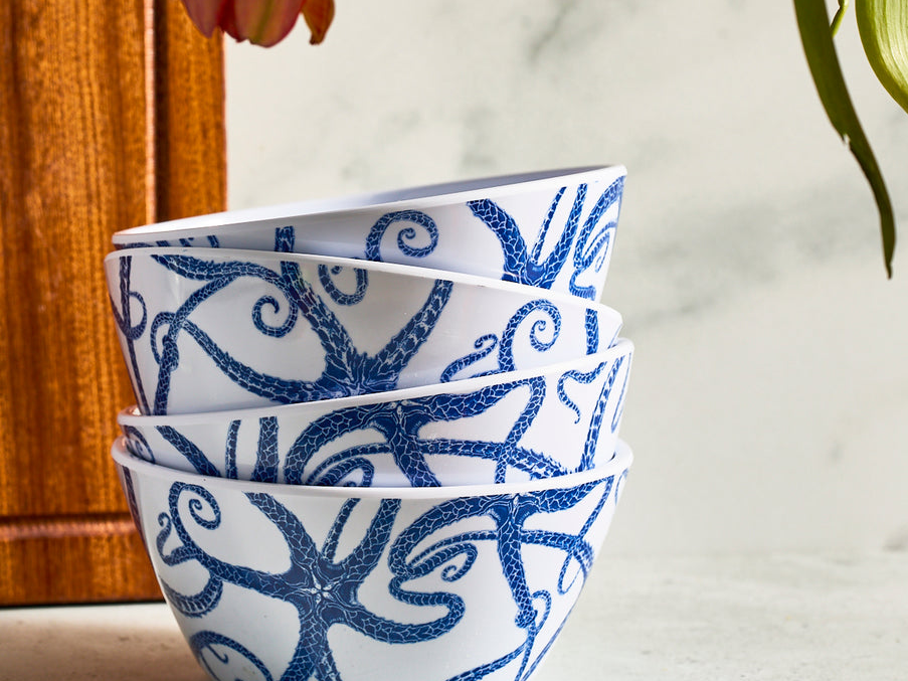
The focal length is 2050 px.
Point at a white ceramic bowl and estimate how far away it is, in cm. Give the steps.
Position in the image: (370, 579)
Endpoints: (160, 579), (579, 583)
Apparent size = sqrt((579 - 160)^2 + (583 - 579)^2) = 419 px
Physical size ≈ 13.2 cm
Depth = focal length * physical size / apparent size = 2050 * 13.2 / 419 = 64.6 cm
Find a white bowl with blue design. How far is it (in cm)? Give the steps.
Position in the image: (438, 226)
Endpoints: (113, 236), (615, 226)
Apparent size = sqrt((615 - 113)^2 + (236 - 226)^2) = 502 px
Physical size ≈ 15.3 cm
Depth = focal length * physical size / apparent size = 2050 * 15.3 / 502 = 62.5 cm
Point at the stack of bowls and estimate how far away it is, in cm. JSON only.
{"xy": [376, 433], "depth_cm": 62.1}
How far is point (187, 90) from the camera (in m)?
0.783
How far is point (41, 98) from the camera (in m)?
0.773
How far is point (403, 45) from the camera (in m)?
0.850
